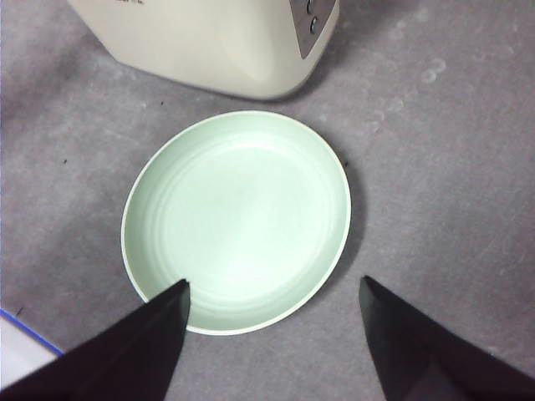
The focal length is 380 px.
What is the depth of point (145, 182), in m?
0.349
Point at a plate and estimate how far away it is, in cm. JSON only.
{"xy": [238, 208], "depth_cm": 34.2}
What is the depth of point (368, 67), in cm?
37.7
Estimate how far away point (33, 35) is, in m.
0.510
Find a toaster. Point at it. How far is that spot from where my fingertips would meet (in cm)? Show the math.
Where the fingertips would meet: pixel (277, 289), depth ≈ 12.3 cm
Toaster: pixel (255, 49), depth ≈ 30.5 cm
Ahead = object depth − fingertip depth = 30.5 − 12.3 = 18.2 cm
Right of the fingertips ≈ -1.6 cm
Down from the fingertips ≈ -15.1 cm
Straight-line distance = √(ahead² + right² + down²) = √(18.2² + (-1.6)² + (-15.1)²) = 23.7 cm
